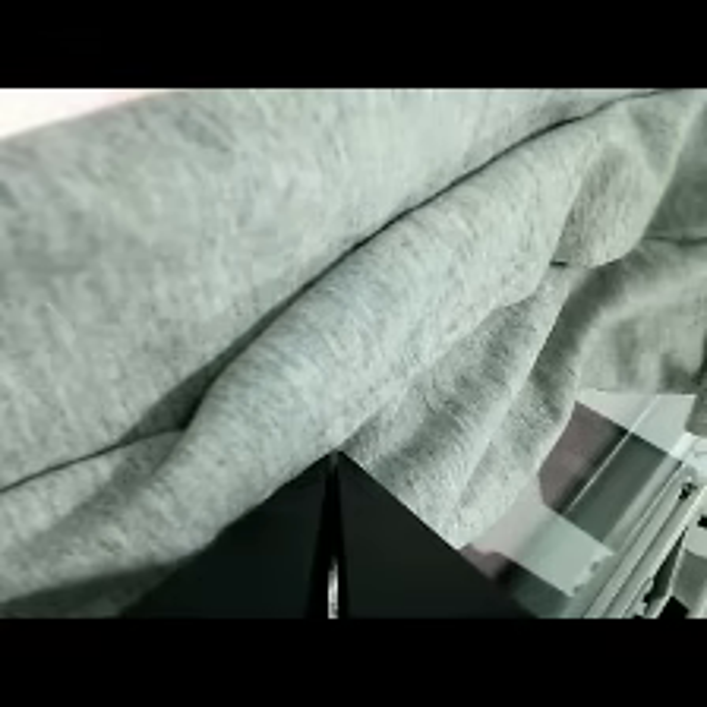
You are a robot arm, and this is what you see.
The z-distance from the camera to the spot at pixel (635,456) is 46.1 centimeters.
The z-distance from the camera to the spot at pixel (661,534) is 54.7 centimeters.
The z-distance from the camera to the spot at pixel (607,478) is 44.2 centimeters.
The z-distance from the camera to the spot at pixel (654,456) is 48.0 centimeters.
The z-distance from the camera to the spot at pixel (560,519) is 40.9 centimeters.
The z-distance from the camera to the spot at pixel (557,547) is 41.5 centimeters.
